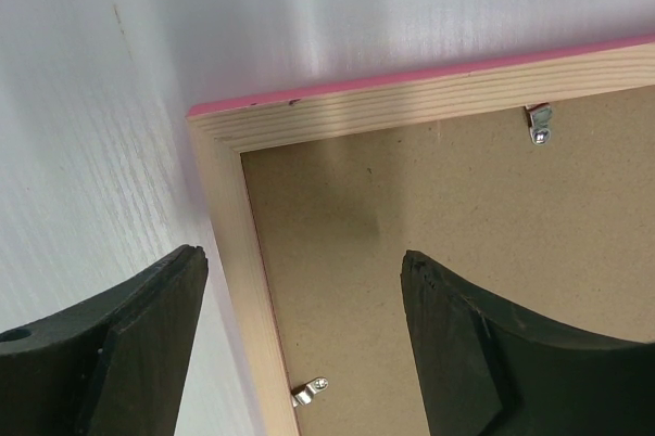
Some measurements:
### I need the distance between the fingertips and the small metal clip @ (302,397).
76 mm

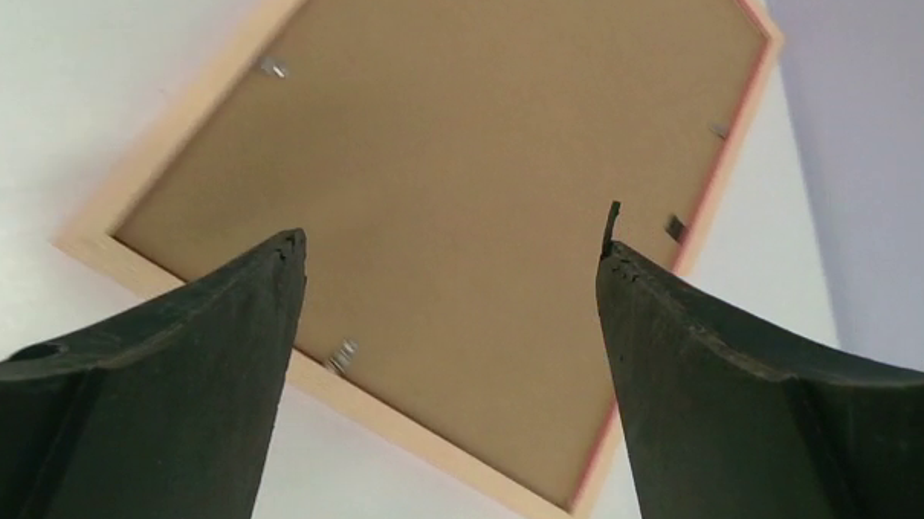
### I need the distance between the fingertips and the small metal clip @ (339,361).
177 mm

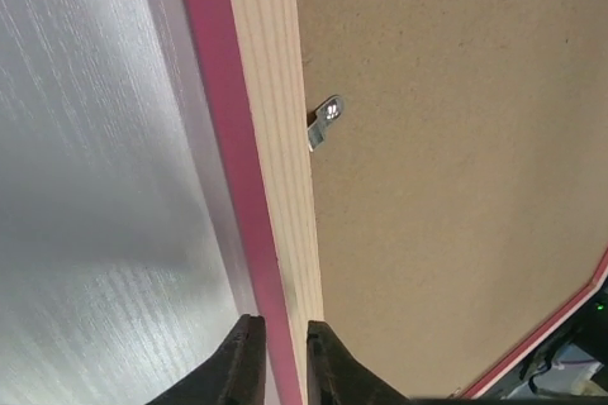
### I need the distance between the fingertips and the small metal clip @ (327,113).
62 mm

